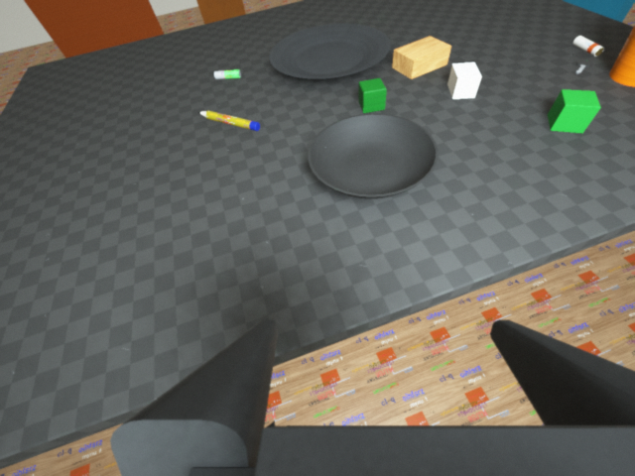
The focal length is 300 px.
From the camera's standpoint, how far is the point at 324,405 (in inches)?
42.53

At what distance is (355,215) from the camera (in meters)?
0.360

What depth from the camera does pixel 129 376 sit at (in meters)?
0.276

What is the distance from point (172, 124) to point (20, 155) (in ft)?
0.864

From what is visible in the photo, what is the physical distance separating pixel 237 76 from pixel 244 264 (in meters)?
0.435

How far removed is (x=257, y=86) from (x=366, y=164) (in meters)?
0.306

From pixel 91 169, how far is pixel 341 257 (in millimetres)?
426

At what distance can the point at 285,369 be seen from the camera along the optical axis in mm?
1166

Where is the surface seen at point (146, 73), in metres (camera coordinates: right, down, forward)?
(-0.372, -0.357, 0.651)

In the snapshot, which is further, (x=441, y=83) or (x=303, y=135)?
(x=441, y=83)

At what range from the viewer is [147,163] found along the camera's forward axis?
1.521 feet

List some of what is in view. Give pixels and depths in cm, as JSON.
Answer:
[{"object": "plate", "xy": [329, 51], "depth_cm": 61.5}, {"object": "battery", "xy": [227, 74], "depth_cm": 58.7}, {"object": "block", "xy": [572, 111], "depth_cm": 38.4}, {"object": "cube", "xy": [372, 95], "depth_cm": 45.7}, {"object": "marker", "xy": [231, 120], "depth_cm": 48.9}, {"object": "bowl", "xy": [373, 156], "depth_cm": 41.3}]

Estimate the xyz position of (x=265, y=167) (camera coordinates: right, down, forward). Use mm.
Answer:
(-75, -102, 429)

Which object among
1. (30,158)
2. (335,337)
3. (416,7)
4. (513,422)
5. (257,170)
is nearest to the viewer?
(335,337)

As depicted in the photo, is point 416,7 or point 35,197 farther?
point 416,7

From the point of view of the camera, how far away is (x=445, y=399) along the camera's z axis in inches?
41.42

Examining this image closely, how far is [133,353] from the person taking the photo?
0.289 meters

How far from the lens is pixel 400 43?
0.611 meters
